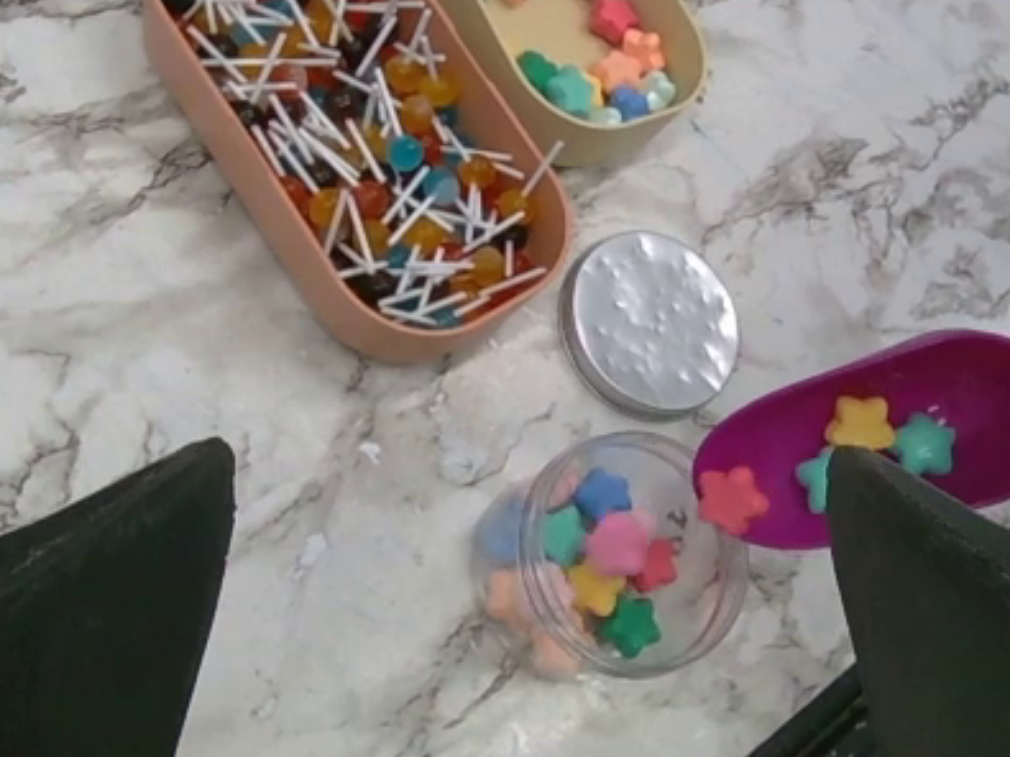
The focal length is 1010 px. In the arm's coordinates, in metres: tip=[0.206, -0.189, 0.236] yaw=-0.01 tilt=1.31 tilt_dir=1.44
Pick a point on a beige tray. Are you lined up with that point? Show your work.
Beige tray: pixel (551, 24)
Spot straight below the gripper: (280, 639)
Error right in the image ≈ 0.090 m
Error up in the image ≈ 0.282 m
Image right, in the arm's axes = (cos(yaw), sin(yaw)) = (cos(-0.01), sin(-0.01)) = (1.000, -0.010)
Image up, in the arm's axes = (-sin(yaw), cos(yaw)) = (0.010, 1.000)
Move = error right * image right + error up * image up = 0.090 * (1.000, -0.010) + 0.282 * (0.010, 1.000) = (0.093, 0.281) m
Target = tip + move = (0.206, -0.189) + (0.093, 0.281) = (0.299, 0.092) m
Length of the move = sqrt(0.093^2 + 0.281^2) = 0.296 m
Lined up (within 0.02 m)? 0.296 >= 0.02, so no
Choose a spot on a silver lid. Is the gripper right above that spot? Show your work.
Silver lid: pixel (648, 315)
Spot straight below the gripper: (280, 639)
Error right in the image ≈ 0.138 m
Error up in the image ≈ 0.141 m
Image right, in the arm's axes = (cos(yaw), sin(yaw)) = (cos(-0.01), sin(-0.01)) = (1.000, -0.010)
Image up, in the arm's axes = (-sin(yaw), cos(yaw)) = (0.010, 1.000)
Move = error right * image right + error up * image up = 0.138 * (1.000, -0.010) + 0.141 * (0.010, 1.000) = (0.139, 0.140) m
Target = tip + move = (0.206, -0.189) + (0.139, 0.140) = (0.345, -0.049) m
Length of the move = sqrt(0.139^2 + 0.140^2) = 0.197 m
Lined up (within 0.02 m)? 0.197 >= 0.02, so no
